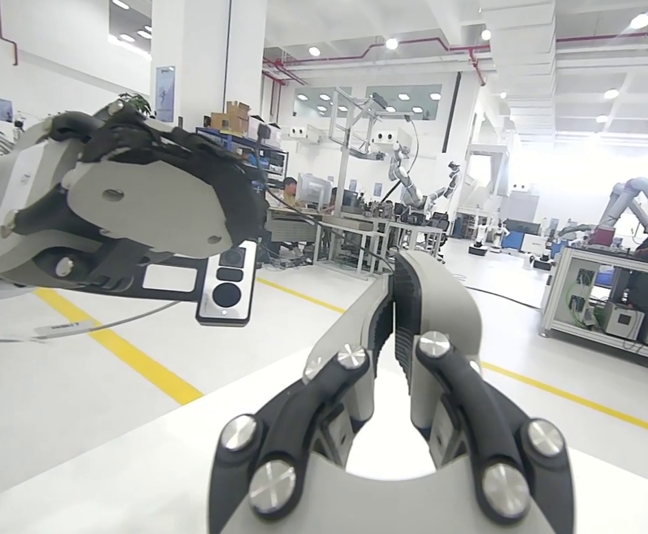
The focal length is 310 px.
Of point x=498, y=247 and point x=282, y=241, the one in front from the camera's view is point x=282, y=241.
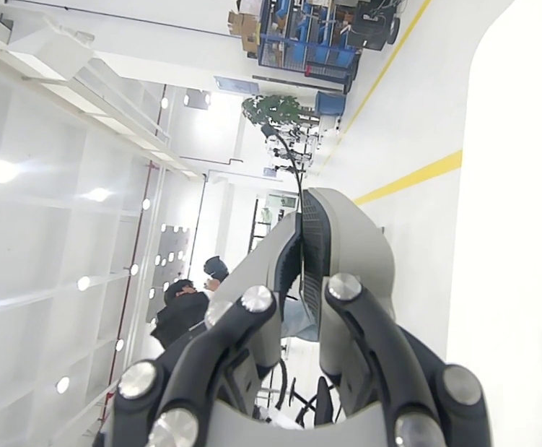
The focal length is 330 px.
Of point x=11, y=5 and point x=230, y=131, the one in front from the camera's view is point x=11, y=5.
